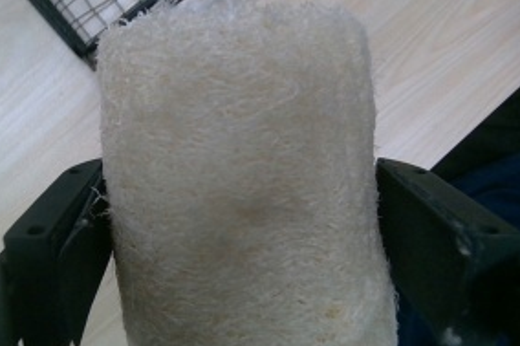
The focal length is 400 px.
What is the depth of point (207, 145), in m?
0.070
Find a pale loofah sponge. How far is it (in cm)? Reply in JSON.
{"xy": [257, 291], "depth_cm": 7.4}
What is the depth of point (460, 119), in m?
0.296
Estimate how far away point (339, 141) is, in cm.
7.4
